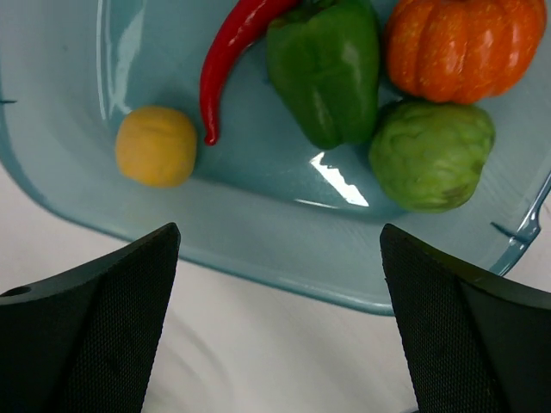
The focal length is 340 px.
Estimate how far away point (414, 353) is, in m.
0.115
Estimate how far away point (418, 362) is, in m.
0.111
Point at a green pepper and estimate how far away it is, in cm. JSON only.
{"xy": [324, 55], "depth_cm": 18.4}
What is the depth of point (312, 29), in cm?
18.2
